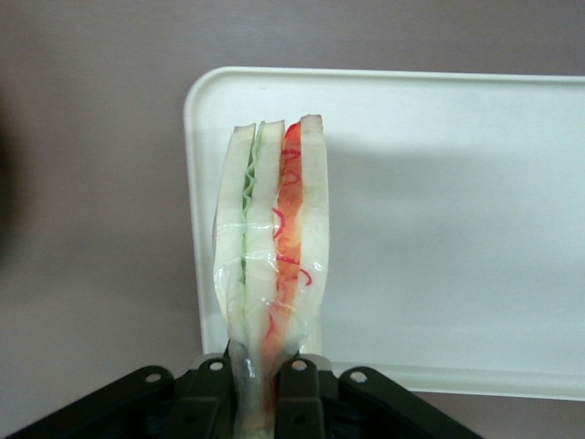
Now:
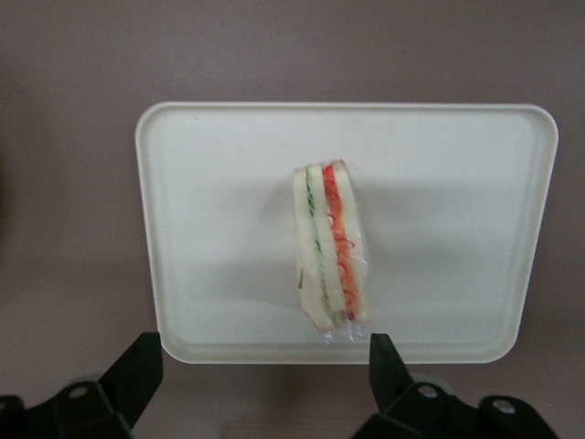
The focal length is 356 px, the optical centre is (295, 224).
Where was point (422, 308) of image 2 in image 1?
[522, 333]
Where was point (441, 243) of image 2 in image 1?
[560, 257]
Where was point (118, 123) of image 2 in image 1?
[163, 93]
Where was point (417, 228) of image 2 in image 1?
[530, 237]
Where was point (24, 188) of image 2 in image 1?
[51, 170]
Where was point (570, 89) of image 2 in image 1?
out of view
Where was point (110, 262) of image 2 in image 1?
[149, 261]
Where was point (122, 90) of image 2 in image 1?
[170, 49]
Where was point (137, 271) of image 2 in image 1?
[181, 272]
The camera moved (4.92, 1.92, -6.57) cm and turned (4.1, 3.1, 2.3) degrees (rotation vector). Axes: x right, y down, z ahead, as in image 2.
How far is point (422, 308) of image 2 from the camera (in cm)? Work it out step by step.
Same point in image 1: (522, 333)
Lens distortion: small
With the camera's turn undone = (522, 333) rotated by (-4.1, -3.1, -2.3) degrees = (505, 349)
Shift in x = 505 - 422 = 83 px
Pixels from centre = 505 - 295 = 210 px
Depth = (focal length × move right - pixels from centre × move ahead) / shift = (356 × 4.92 - 210 × (-6.57)) / 83 = (1751.52 - (-1379.7)) / 83 = 3131.22 / 83 = 37.7 cm
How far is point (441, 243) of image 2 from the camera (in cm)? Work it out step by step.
Same point in image 1: (560, 257)
Lens distortion: small
With the camera's turn undone = (560, 257) rotated by (-4.1, -3.1, -2.3) degrees = (535, 271)
Shift in x = 535 - 441 = 94 px
Pixels from centre = 535 - 295 = 240 px
Depth = (focal length × move right - pixels from centre × move ahead) / shift = (356 × 4.92 - 240 × (-6.57)) / 94 = (1751.52 - (-1576.8)) / 94 = 3328.32 / 94 = 35.4 cm
